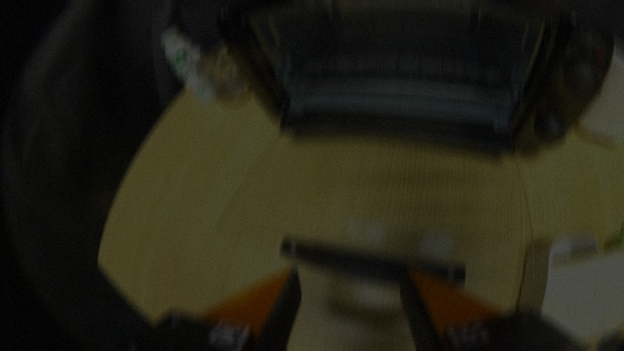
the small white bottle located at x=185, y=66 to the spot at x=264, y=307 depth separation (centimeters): 23.8
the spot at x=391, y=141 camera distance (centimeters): 26.3
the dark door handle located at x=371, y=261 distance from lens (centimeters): 16.1
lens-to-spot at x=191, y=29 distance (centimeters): 67.6
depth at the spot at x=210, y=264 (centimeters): 27.0
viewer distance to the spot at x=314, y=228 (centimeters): 25.1
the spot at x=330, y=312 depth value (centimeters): 20.0
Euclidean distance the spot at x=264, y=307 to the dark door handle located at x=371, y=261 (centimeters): 9.0
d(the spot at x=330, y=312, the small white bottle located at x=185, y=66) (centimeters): 45.7
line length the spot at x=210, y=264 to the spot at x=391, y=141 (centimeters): 28.1
